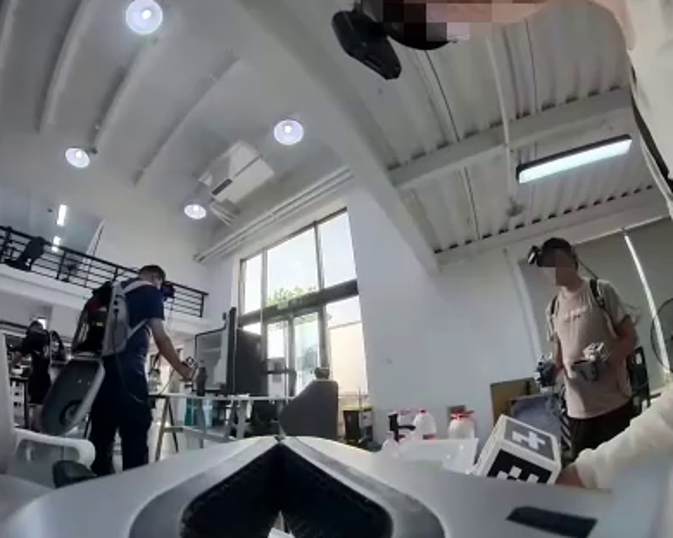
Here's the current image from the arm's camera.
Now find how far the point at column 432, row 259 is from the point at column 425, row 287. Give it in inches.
23.3 in

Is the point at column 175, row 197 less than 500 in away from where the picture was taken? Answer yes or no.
yes

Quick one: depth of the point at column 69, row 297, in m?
3.492 m

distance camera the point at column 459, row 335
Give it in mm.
3616 mm

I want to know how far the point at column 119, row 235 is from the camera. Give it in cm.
492.4 cm

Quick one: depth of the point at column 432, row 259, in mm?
3672 mm

